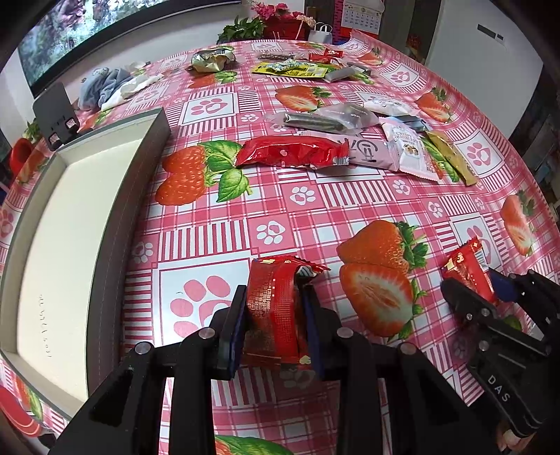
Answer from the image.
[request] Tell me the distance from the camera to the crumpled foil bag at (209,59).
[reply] 27.5 centimeters.
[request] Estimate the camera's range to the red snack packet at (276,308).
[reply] 9.5 centimeters.
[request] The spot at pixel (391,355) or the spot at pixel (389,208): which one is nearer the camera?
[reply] The spot at pixel (391,355).
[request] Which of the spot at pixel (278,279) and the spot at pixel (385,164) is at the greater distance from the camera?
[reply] The spot at pixel (385,164).
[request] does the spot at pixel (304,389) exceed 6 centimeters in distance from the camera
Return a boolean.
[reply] True
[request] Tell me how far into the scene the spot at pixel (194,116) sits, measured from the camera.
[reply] 22.1 centimeters.
